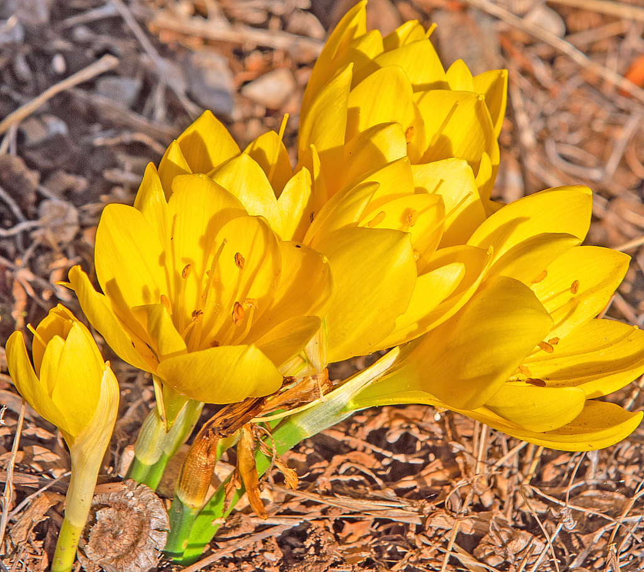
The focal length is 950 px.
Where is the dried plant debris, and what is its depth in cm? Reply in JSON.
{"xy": [124, 530], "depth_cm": 23.8}
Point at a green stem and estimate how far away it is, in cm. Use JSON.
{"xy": [284, 444], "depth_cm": 23.6}
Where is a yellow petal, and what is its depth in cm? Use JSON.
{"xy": [474, 347], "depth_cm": 20.5}
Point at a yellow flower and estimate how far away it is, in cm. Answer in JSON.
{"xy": [201, 290], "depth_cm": 22.1}
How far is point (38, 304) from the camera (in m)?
0.31
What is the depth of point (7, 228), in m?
0.33
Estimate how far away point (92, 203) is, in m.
0.34
